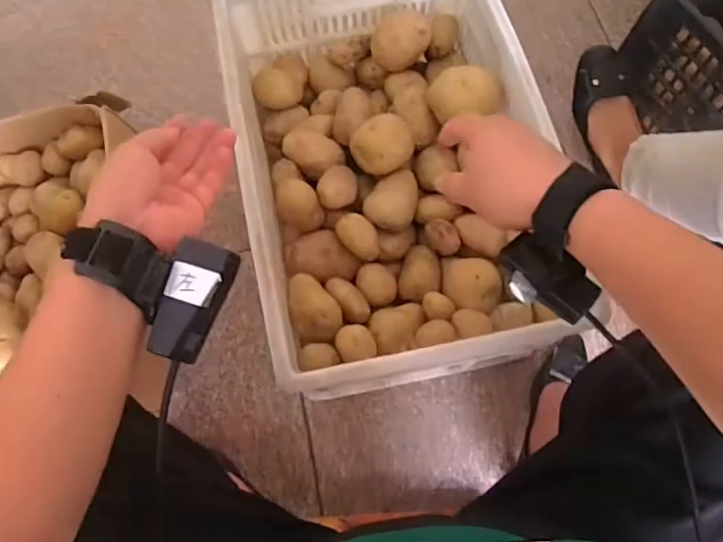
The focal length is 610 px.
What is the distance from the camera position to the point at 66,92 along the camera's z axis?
0.917 m

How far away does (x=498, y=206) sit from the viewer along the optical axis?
39.0cm

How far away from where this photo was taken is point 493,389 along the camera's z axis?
2.552 feet

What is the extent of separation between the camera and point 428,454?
0.750 meters

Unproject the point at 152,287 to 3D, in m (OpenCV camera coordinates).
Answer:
(-0.119, 0.008, 0.329)

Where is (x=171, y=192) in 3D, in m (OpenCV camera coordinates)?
(-0.130, -0.056, 0.402)

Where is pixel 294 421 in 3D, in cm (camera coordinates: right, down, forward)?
(-8.6, 19.5, 76.1)

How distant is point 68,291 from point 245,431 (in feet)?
1.613

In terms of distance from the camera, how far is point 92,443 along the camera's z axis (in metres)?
0.309

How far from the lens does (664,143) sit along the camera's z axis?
610 mm

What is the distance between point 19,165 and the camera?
0.715 metres

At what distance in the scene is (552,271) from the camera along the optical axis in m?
0.370

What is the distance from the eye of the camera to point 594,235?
342 millimetres
